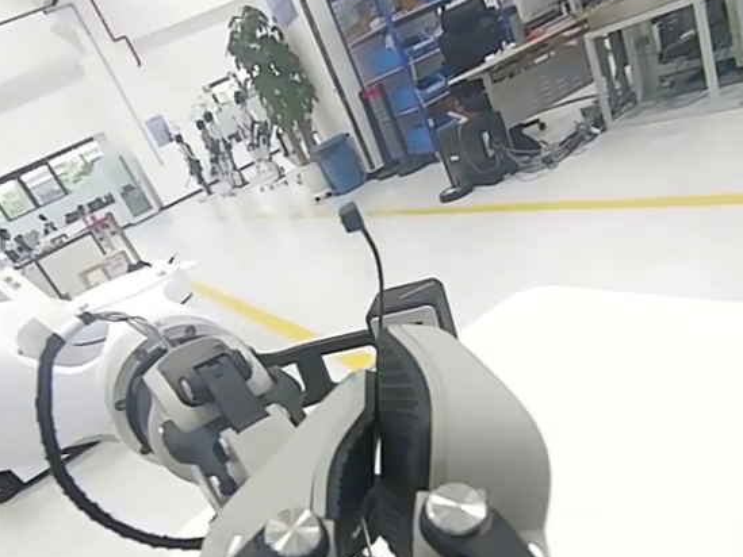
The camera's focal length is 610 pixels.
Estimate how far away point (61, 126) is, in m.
6.401
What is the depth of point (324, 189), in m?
5.509
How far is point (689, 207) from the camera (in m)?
2.505
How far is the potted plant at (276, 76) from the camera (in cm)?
507.1
